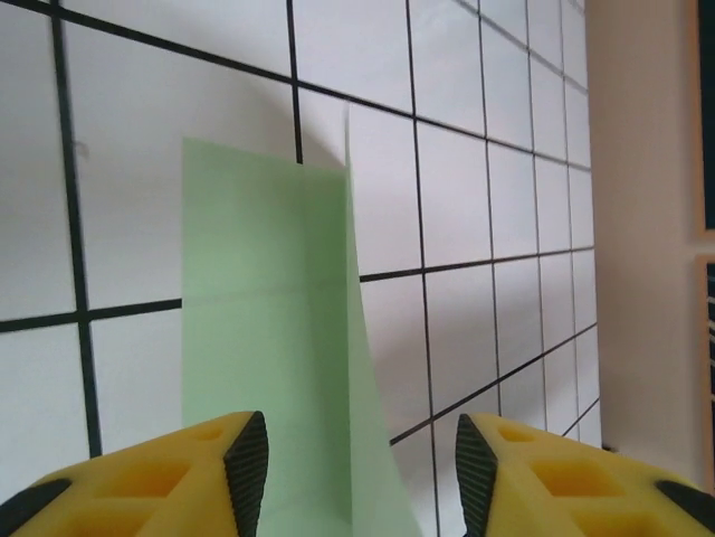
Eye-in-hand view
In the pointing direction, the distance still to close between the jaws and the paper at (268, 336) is 9.9 cm.
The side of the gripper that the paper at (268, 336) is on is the left.
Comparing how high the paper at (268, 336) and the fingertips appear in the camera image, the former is higher.
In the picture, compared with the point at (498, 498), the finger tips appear higher.
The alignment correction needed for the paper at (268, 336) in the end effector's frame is 4.2 cm to the left and 4.4 cm down.
